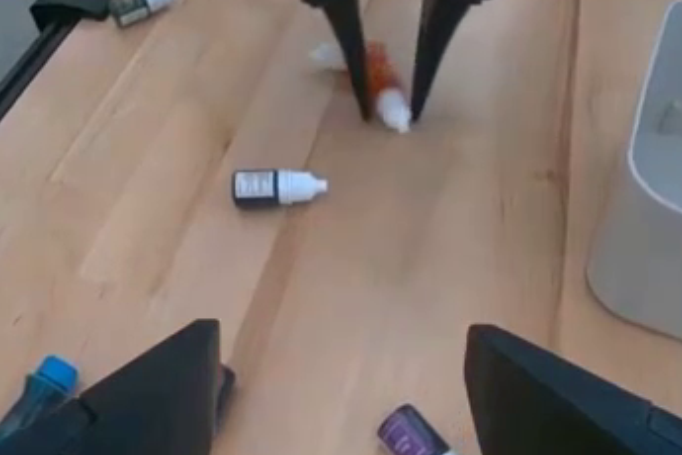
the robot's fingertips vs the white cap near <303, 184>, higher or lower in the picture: Lower.
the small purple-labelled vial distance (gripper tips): 15.0 cm.
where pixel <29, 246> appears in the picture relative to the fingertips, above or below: Above.
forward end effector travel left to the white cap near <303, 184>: 22.2 cm.
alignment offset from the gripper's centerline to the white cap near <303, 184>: 0.7 cm to the left, 3.6 cm down.
